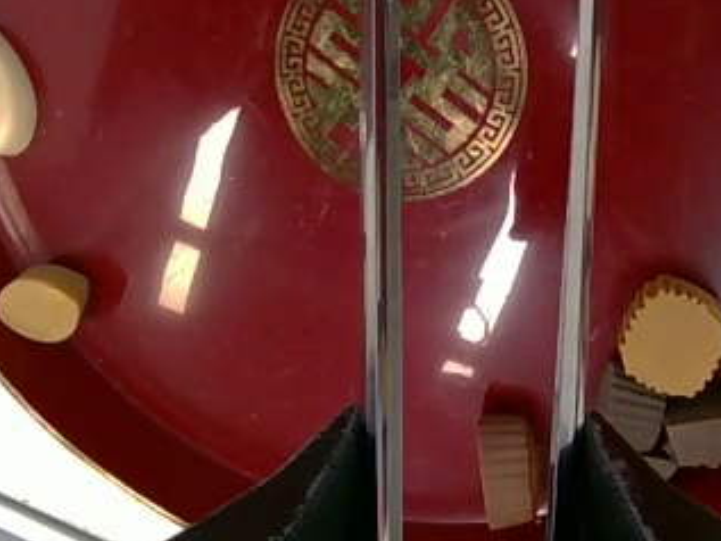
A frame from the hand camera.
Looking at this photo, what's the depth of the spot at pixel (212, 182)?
Approx. 271 millimeters
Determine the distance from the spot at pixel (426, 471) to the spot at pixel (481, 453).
Approx. 33 millimeters
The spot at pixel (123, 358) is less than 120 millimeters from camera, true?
No
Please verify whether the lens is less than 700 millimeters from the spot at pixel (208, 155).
Yes
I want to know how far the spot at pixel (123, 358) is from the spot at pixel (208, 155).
Approx. 74 millimeters
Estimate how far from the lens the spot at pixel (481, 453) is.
Approx. 250 millimeters
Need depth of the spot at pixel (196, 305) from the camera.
Approx. 284 millimeters
